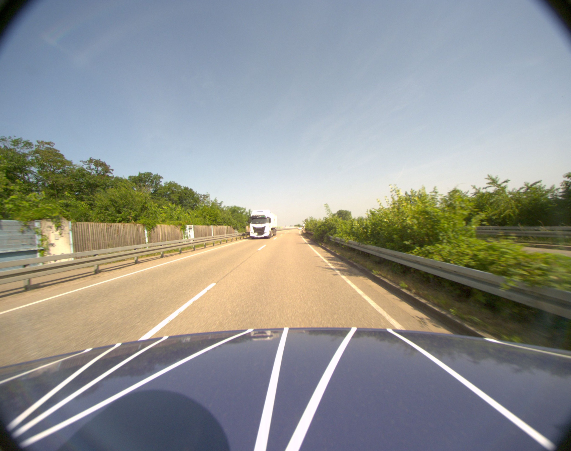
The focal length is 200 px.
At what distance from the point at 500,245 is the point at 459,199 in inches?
78.8

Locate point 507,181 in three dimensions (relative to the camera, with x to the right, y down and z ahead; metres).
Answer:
(17.32, -3.61, 15.72)

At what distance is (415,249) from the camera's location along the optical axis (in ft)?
16.5

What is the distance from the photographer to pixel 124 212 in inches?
555

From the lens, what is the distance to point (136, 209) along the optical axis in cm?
1420

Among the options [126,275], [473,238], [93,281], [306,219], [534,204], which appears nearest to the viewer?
[473,238]

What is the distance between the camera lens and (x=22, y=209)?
311 inches

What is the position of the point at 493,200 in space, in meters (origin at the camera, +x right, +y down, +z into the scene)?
(17.54, -2.28, 17.01)

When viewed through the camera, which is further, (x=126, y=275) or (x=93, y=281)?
(x=126, y=275)

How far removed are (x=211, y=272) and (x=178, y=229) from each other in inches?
494

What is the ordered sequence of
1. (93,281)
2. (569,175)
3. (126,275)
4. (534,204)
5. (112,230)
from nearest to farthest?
(93,281), (126,275), (112,230), (534,204), (569,175)

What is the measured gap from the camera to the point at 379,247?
693cm

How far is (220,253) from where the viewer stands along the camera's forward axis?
13.3 meters

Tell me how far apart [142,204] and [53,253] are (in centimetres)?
766

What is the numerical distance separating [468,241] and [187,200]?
64399 millimetres

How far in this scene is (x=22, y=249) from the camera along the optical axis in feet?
24.2

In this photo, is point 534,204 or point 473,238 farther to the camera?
point 534,204

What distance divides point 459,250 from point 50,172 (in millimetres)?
40935

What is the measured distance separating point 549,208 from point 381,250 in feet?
51.3

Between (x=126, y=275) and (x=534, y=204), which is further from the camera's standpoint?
(x=534, y=204)

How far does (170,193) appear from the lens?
2215 inches

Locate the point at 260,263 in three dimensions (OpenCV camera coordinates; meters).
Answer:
(-1.19, 1.63, 9.14)

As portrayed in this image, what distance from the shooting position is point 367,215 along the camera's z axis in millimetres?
7816
